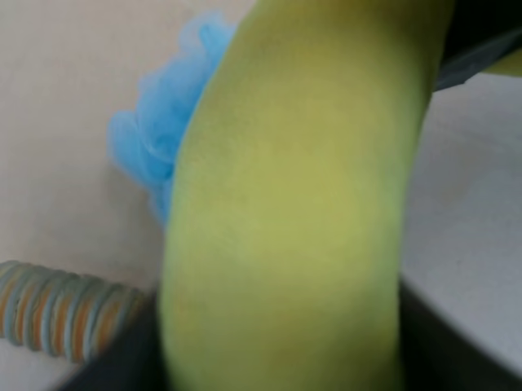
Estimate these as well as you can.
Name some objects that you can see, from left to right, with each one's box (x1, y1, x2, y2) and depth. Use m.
1. gray orange ribbed tube: [0, 261, 144, 362], 0.360 m
2. blue mesh bath sponge: [108, 14, 235, 224], 0.296 m

